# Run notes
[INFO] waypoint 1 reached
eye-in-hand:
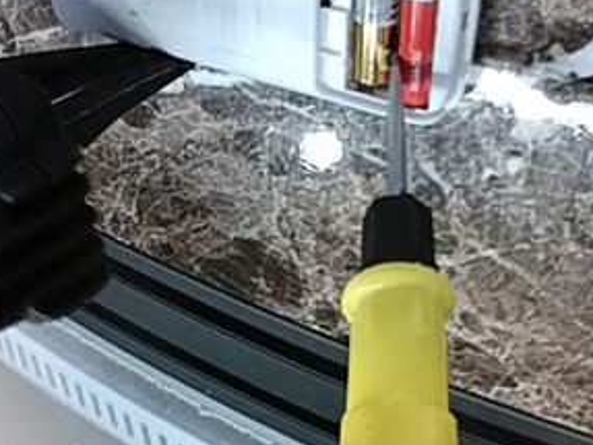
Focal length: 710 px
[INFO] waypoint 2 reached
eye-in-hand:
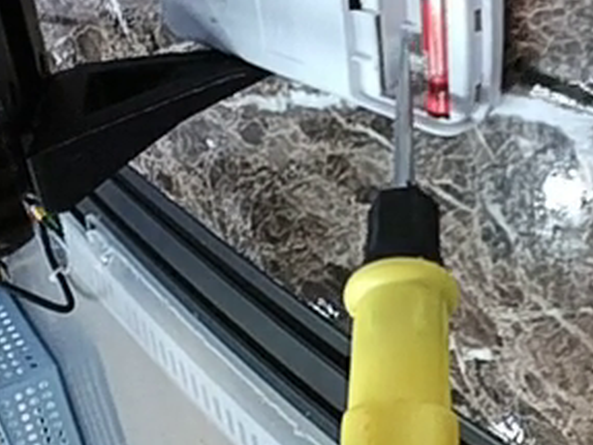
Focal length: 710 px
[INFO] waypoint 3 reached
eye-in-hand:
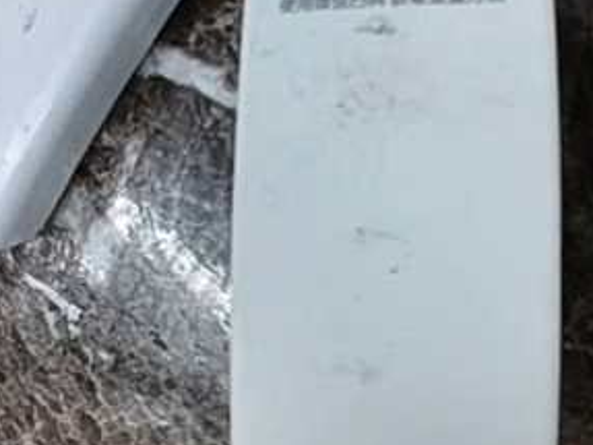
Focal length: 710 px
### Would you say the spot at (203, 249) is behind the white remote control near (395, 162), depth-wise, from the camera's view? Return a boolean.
true

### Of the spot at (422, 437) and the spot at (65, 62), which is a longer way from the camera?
the spot at (65, 62)

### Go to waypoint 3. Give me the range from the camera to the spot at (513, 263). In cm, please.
6.6 centimeters

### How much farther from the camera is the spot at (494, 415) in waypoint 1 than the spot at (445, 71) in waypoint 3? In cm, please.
14.0 centimeters

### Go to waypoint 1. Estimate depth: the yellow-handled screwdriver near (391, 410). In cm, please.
9.7 centimeters

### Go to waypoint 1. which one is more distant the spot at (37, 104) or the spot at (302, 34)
the spot at (302, 34)

